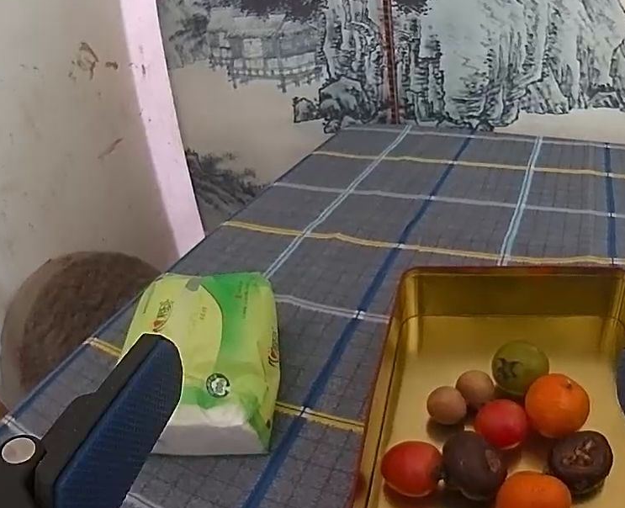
What's the depth to the spot at pixel (x=309, y=33), in cm?
86.5
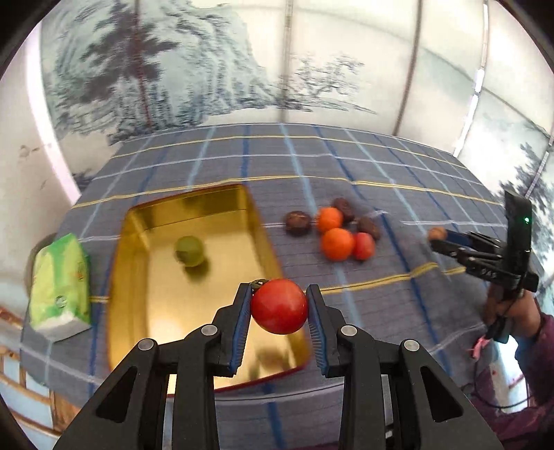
What's the depth to the spot at pixel (x=422, y=330), in cm?
19.6
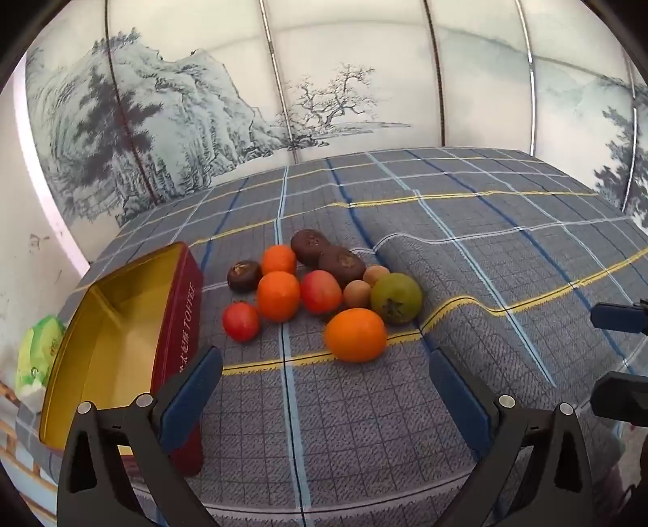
What's the depth to the spot at pixel (x=508, y=159), in cm?
48.3
